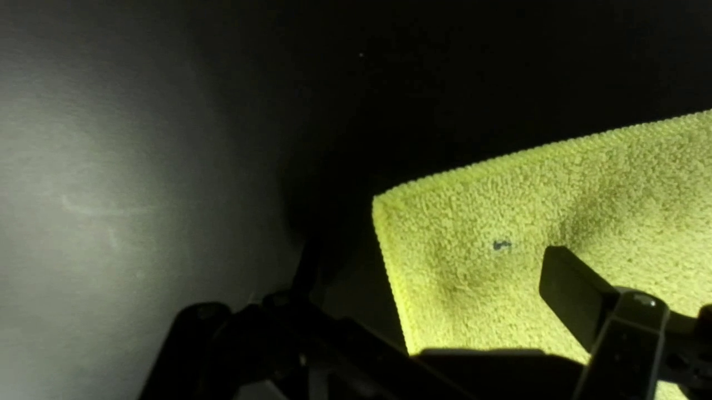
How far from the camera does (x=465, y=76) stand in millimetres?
140

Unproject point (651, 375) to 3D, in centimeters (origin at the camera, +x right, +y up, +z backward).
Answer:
(5.7, -3.4, -8.0)

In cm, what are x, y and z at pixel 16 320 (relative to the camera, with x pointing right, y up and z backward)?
(-13.0, -4.5, -15.6)

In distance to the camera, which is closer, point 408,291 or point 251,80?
point 251,80

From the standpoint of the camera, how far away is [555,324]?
177 mm

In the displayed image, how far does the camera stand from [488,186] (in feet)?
0.503

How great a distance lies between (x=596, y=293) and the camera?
0.126 meters

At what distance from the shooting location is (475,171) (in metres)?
0.151

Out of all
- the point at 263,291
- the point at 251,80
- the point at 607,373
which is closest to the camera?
the point at 607,373

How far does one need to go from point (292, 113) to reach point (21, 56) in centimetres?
8.1

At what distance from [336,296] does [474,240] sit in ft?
0.198

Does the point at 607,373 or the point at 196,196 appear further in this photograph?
the point at 196,196

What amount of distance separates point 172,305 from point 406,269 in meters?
0.094

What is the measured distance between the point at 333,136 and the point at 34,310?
13.2 centimetres

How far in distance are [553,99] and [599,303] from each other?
72 millimetres

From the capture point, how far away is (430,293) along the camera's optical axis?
0.546 feet

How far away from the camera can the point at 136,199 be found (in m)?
0.143

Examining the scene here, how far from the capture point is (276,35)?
128 mm

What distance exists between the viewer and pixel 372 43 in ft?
0.433

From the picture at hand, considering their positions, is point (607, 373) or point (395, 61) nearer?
point (607, 373)

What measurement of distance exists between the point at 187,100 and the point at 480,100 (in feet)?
0.325

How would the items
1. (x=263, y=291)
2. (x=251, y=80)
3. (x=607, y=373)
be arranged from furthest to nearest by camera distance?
(x=263, y=291), (x=251, y=80), (x=607, y=373)

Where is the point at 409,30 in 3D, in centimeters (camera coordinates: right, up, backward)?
(1.7, 5.6, -13.2)
